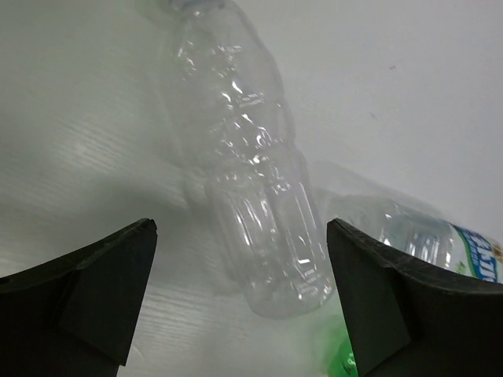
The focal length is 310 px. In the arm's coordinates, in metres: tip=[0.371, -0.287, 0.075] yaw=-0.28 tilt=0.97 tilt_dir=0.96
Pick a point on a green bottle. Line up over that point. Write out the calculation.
Green bottle: at (343, 365)
Spot straight below the gripper: (204, 218)
Error right in the image: about 0.098 m
Error up in the image: about -0.111 m
Image right, in the arm's axes = (cos(yaw), sin(yaw)) = (cos(-0.28), sin(-0.28)) = (0.961, -0.276)
Image up, in the arm's axes = (-sin(yaw), cos(yaw)) = (0.276, 0.961)
Move = error right * image right + error up * image up = 0.098 * (0.961, -0.276) + (-0.111) * (0.276, 0.961) = (0.064, -0.134) m
Goal = tip + move = (0.371, -0.287) + (0.064, -0.134) = (0.435, -0.421) m
Distance to move = sqrt(0.064^2 + (-0.134)^2) = 0.148 m
Lined up to begin with (within 0.02 m)? 0.148 >= 0.02, so no
